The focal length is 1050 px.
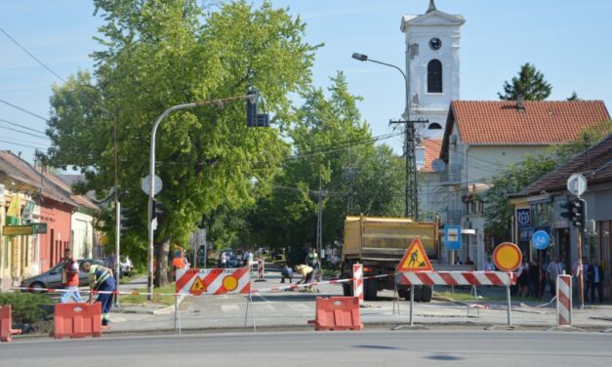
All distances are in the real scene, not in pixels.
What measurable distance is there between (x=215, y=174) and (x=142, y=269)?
10.5 m

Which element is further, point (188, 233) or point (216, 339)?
point (188, 233)

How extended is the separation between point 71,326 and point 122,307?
9.03 meters

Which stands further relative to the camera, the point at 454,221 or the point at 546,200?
the point at 454,221

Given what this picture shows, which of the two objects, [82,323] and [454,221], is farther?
[454,221]

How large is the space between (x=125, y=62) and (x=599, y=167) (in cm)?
1940

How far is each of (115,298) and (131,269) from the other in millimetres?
37978

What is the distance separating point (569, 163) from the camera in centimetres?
4744

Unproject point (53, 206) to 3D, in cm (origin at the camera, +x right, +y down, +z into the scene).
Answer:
(-1510, 137, 6244)

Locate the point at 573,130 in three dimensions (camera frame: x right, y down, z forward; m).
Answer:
(19.20, -3.82, 75.06)

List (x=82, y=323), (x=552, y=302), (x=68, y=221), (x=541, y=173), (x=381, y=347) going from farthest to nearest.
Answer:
(x=68, y=221), (x=541, y=173), (x=552, y=302), (x=82, y=323), (x=381, y=347)

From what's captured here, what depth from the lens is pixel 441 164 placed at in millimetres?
78375

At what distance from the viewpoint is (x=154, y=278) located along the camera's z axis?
153 feet

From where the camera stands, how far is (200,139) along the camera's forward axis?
42.8 meters

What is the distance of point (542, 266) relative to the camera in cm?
4447

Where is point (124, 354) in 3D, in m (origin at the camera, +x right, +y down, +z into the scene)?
(-2.84, 2.68, 16.36)

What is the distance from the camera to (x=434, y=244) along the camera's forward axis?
34750 mm

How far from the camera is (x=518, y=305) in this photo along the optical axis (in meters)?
33.1

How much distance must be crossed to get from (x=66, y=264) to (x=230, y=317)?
474 cm

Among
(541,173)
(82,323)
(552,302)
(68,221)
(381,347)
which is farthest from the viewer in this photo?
(68,221)

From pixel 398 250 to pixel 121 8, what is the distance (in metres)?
17.4

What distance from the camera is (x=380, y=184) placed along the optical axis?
73312mm

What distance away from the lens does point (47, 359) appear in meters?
15.8
